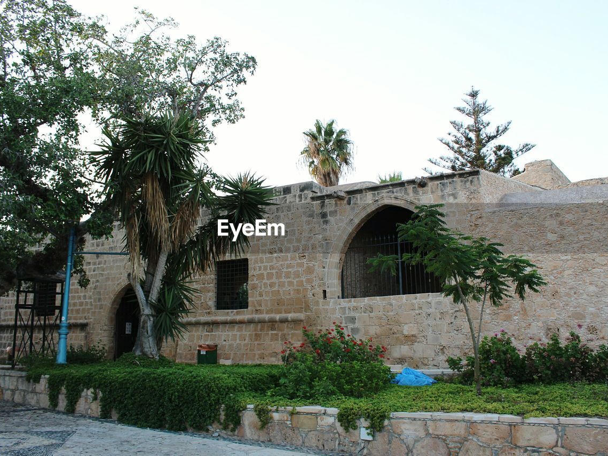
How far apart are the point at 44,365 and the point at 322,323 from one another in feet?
16.2

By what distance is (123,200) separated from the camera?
8.39m

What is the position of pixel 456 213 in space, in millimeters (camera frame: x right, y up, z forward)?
(2663, 247, 9634)

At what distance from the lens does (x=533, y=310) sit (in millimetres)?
8658

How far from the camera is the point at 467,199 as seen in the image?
958 cm

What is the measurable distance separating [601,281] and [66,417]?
773cm

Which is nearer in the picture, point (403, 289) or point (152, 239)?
point (152, 239)

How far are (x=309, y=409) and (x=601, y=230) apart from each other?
5.59 m

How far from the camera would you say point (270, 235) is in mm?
11742

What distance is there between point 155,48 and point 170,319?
7.16 m

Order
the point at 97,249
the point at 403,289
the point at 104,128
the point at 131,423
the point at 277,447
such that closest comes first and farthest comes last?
the point at 277,447, the point at 131,423, the point at 104,128, the point at 403,289, the point at 97,249

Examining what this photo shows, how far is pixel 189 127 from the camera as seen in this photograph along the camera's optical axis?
8.53 metres

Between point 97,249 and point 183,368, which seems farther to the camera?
point 97,249

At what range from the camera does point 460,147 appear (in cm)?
2460

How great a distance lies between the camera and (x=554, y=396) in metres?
5.47

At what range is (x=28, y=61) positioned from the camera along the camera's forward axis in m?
8.69

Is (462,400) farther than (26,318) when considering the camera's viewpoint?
No

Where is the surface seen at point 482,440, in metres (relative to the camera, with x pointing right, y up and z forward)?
(1.49, -1.76, 4.57)

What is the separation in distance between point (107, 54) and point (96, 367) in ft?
23.9

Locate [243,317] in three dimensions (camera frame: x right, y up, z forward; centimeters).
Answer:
(-128, -188, 1153)

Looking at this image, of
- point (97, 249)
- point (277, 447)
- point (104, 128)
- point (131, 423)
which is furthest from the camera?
point (97, 249)

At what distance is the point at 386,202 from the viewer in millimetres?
10540

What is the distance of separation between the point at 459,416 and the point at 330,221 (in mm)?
6660
